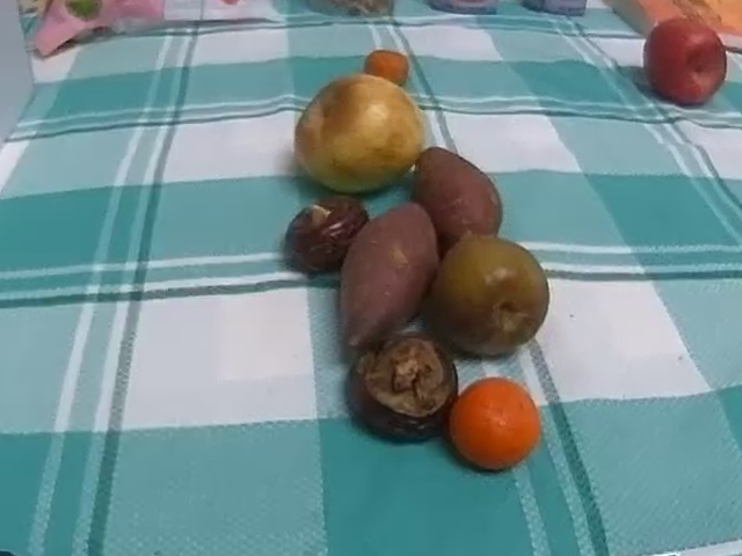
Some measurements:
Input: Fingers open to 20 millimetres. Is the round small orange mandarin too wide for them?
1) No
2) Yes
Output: 2
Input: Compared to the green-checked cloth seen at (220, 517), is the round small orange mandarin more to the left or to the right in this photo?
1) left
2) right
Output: 2
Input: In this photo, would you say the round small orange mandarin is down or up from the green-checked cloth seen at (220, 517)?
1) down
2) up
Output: 2
